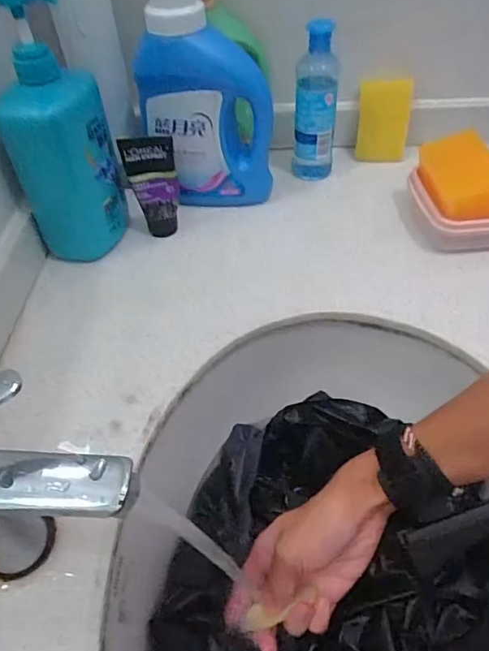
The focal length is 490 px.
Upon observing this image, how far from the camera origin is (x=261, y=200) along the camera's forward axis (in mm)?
582

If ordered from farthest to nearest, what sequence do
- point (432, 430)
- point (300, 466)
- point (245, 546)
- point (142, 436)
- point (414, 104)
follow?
point (414, 104) → point (300, 466) → point (245, 546) → point (142, 436) → point (432, 430)

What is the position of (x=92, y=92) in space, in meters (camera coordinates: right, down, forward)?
(-0.143, -0.219, 0.466)

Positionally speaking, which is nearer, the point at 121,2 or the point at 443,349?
the point at 443,349

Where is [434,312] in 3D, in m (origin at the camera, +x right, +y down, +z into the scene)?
(0.176, -0.011, 0.458)

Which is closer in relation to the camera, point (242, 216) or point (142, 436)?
point (142, 436)

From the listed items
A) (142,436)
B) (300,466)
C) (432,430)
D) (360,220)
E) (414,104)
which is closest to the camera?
(432,430)

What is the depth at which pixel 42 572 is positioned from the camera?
1.033ft

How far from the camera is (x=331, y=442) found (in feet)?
1.557

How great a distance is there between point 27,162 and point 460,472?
17.41 inches

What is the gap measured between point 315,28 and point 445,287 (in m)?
0.298

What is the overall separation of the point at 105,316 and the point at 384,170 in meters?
0.394

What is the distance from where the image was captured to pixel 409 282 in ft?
1.602

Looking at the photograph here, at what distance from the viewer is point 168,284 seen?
0.503 meters

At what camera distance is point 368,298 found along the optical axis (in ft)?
1.562

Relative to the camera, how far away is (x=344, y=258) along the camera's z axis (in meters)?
0.521

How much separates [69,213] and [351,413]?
0.348 metres

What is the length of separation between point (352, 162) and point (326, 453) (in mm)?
376

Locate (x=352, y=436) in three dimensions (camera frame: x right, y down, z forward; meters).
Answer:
(0.104, 0.107, 0.473)

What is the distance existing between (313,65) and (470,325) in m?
0.330

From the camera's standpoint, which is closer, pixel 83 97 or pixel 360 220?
pixel 83 97

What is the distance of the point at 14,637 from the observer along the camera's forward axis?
0.294 m

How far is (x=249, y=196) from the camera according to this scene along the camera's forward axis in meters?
0.575
